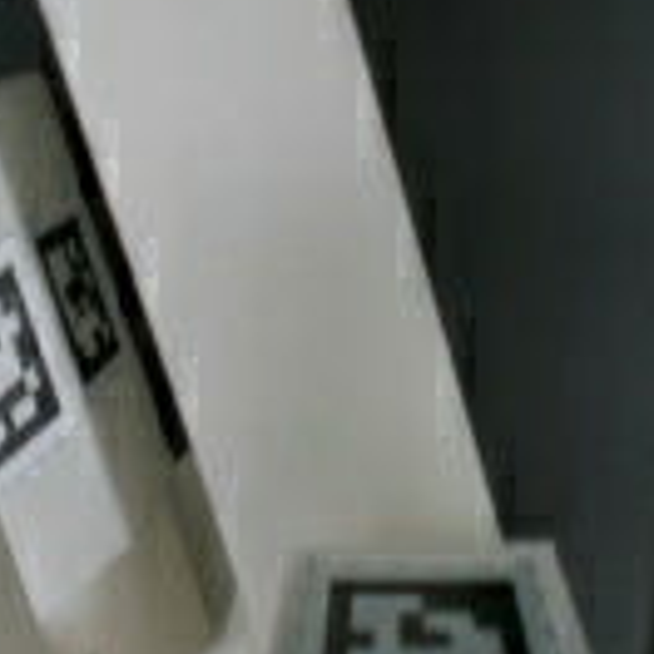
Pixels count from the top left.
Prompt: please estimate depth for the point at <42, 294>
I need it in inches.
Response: 6.6

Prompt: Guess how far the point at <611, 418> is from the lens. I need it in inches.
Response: 7.6

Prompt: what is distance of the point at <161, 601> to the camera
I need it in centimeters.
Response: 17.2

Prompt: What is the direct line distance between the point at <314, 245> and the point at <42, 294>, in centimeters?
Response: 9.6

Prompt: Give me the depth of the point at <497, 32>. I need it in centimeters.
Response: 18.5

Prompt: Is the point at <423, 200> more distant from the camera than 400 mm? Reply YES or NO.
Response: NO

